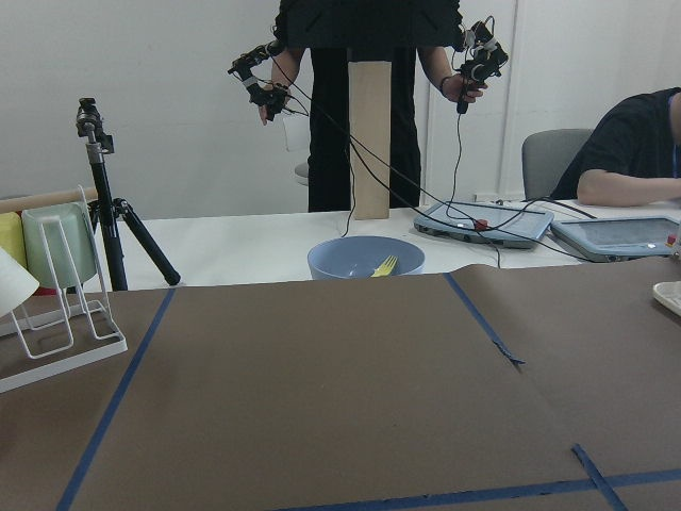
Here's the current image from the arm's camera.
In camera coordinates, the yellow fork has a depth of 87.6 cm.
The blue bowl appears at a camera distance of 89.5 cm.
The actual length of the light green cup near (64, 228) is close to 8.9 cm.
